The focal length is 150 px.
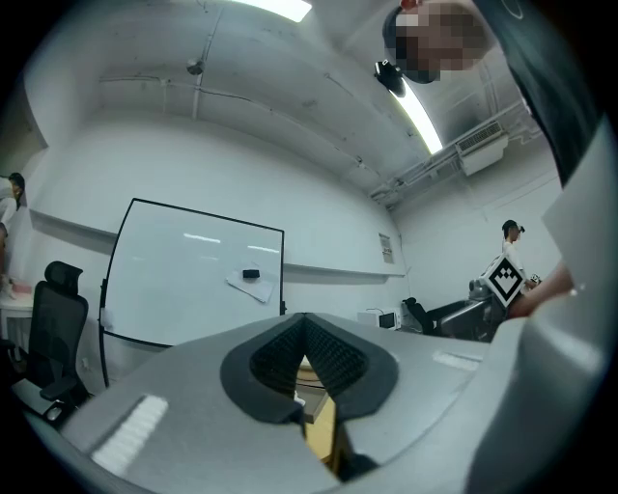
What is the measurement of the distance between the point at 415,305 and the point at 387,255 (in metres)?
1.141

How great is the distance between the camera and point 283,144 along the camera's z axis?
1.801 metres

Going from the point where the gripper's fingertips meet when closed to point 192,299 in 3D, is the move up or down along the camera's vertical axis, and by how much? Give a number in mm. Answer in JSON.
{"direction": "down", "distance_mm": 272}

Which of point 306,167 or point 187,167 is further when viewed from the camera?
point 306,167

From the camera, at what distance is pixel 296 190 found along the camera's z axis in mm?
1726

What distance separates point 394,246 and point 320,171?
6.791 ft

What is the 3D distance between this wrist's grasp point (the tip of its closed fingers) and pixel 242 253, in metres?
0.996

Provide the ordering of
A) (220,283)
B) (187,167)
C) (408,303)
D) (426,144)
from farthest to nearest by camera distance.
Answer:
(408,303)
(426,144)
(187,167)
(220,283)

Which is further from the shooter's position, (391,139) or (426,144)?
(391,139)

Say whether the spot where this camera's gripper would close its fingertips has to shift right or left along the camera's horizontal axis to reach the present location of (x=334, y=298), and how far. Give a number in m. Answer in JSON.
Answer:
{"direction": "right", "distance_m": 0.311}

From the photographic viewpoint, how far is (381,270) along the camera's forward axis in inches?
86.76

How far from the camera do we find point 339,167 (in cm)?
220.8

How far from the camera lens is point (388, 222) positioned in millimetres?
2974

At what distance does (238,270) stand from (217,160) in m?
1.217

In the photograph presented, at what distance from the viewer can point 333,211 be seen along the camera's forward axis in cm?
197.8

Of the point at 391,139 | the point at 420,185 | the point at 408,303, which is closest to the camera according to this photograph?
the point at 391,139

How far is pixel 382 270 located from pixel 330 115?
244.9 centimetres

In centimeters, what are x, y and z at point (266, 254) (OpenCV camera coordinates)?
(-32.2, 6.4, 108.4)

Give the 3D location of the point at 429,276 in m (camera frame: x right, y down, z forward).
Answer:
(2.340, 0.593, 2.314)

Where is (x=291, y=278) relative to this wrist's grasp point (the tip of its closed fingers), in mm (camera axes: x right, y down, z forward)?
(-185, 282, 1361)

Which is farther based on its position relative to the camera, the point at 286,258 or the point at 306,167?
the point at 306,167

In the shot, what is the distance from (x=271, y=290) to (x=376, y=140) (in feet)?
8.253

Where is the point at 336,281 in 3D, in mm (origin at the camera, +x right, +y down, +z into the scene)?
(358, 450, 1797)

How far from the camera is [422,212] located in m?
2.579

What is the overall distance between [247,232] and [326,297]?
1144mm

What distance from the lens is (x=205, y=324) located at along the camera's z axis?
708mm

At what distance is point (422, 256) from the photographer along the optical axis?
2.497m
